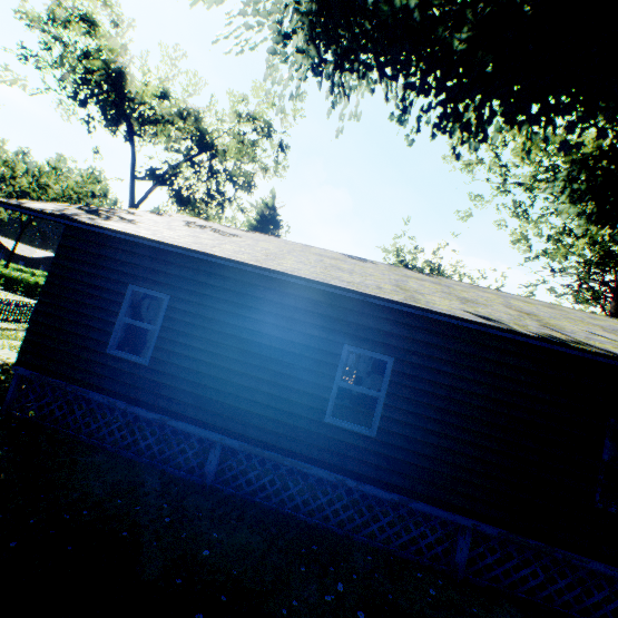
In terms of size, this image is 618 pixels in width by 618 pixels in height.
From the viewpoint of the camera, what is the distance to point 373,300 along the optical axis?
246 inches

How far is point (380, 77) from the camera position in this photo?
900cm

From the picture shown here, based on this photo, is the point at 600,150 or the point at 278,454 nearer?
the point at 278,454

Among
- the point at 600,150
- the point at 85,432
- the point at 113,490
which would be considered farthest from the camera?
the point at 600,150

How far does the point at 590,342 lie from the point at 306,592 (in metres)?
6.18

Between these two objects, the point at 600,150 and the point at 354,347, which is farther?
the point at 600,150

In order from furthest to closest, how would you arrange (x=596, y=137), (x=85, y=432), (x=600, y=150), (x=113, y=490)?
(x=600, y=150)
(x=85, y=432)
(x=596, y=137)
(x=113, y=490)

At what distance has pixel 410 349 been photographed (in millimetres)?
7320

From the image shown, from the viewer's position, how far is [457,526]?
6.98 meters

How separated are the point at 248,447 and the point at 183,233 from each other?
5.07 m

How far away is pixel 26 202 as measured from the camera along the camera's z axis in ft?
24.7

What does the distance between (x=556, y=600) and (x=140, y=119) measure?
101ft

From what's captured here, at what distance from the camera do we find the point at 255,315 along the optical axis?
765 cm

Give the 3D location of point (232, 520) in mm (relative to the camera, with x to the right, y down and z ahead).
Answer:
(-1372, 3748, 6463)

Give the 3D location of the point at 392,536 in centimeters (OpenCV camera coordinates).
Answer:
(158, 432, 706)

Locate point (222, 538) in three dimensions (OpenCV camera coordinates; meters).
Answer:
(-1.41, 3.68, 5.87)

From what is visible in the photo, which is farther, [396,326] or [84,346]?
[84,346]

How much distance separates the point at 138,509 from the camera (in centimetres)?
585

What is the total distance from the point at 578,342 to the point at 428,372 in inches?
98.6

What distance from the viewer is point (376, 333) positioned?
7.41 metres

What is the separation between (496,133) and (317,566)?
1202 centimetres

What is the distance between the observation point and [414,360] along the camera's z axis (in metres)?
7.29

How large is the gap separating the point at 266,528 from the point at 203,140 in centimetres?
2336
